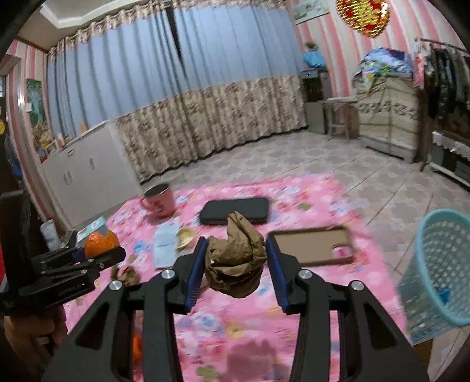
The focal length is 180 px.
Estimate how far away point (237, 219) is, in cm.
12.5
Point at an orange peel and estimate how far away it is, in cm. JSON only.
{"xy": [98, 241], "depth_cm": 15.4}
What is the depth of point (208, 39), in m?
1.76
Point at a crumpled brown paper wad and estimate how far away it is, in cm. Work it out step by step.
Position in the image: (235, 259)
Edge pixels: (207, 246), (265, 263)
Apparent size = sqrt((265 - 207)^2 + (263 - 246)^2) = 60 px
Real size ≈ 3.7 cm
Distance = focal length * real size / apparent size = 180 * 3.7 / 60 = 11.1 cm
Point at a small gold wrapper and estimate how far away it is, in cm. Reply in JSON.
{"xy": [185, 236], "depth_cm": 34.0}
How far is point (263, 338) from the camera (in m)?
0.15
